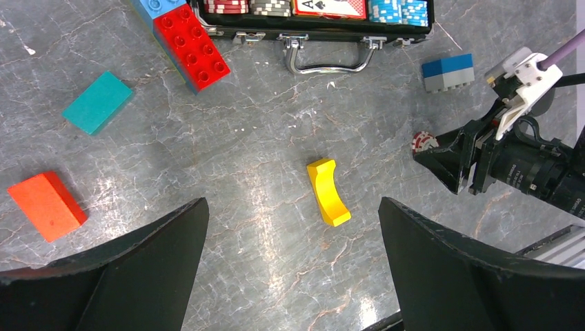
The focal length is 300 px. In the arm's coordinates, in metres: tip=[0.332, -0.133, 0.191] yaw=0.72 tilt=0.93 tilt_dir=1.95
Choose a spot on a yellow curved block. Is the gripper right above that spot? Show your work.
Yellow curved block: pixel (336, 214)
Going straight down, the gripper lands at: (224, 180)
Offset right in the picture ~ 0.126 m
Offset up in the picture ~ -0.043 m
Picture right, in the arm's axes = (cos(yaw), sin(yaw)) = (cos(0.72), sin(0.72)) = (0.752, 0.659)
Picture up, in the arm's axes = (-sin(yaw), cos(yaw)) = (-0.659, 0.752)
Move = offset right * picture right + offset up * picture up = 0.126 * (0.752, 0.659) + (-0.043) * (-0.659, 0.752) = (0.123, 0.051) m
New position = tip + move = (0.332, -0.133) + (0.123, 0.051) = (0.455, -0.082) m
Length of the move = sqrt(0.123**2 + 0.051**2) = 0.133 m
Lined up (within 0.02 m)? 0.133 >= 0.02, so no
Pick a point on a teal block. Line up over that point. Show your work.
Teal block: pixel (92, 110)
Going straight down, the gripper lands at: (224, 180)
Offset right in the picture ~ -0.112 m
Offset up in the picture ~ 0.062 m
Picture right, in the arm's axes = (cos(yaw), sin(yaw)) = (cos(0.72), sin(0.72)) = (0.752, 0.659)
Picture up, in the arm's axes = (-sin(yaw), cos(yaw)) = (-0.659, 0.752)
Move = offset right * picture right + offset up * picture up = -0.112 * (0.752, 0.659) + 0.062 * (-0.659, 0.752) = (-0.125, -0.027) m
New position = tip + move = (0.332, -0.133) + (-0.125, -0.027) = (0.207, -0.160) m
Length of the move = sqrt((-0.125)**2 + (-0.027)**2) = 0.128 m
Lined up to begin with (within 0.02 m)? 0.128 >= 0.02, so no
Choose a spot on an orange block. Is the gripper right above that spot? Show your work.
Orange block: pixel (41, 196)
Going straight down, the gripper lands at: (224, 180)
Offset right in the picture ~ -0.146 m
Offset up in the picture ~ -0.006 m
Picture right, in the arm's axes = (cos(yaw), sin(yaw)) = (cos(0.72), sin(0.72)) = (0.752, 0.659)
Picture up, in the arm's axes = (-sin(yaw), cos(yaw)) = (-0.659, 0.752)
Move = offset right * picture right + offset up * picture up = -0.146 * (0.752, 0.659) + (-0.006) * (-0.659, 0.752) = (-0.106, -0.101) m
New position = tip + move = (0.332, -0.133) + (-0.106, -0.101) = (0.226, -0.234) m
Length of the move = sqrt((-0.106)**2 + (-0.101)**2) = 0.146 m
Lined up (within 0.02 m)? 0.146 >= 0.02, so no
